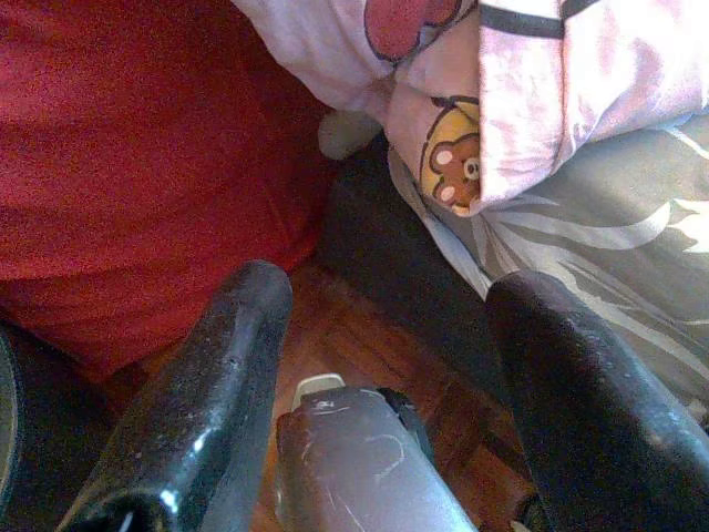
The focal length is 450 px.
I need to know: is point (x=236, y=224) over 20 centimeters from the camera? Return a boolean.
True
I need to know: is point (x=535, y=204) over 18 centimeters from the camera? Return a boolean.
True
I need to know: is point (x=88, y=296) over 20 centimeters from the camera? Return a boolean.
True
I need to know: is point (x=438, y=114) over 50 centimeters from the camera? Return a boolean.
False
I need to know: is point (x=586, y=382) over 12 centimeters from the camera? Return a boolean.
False
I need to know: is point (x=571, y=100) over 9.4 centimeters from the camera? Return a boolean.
True
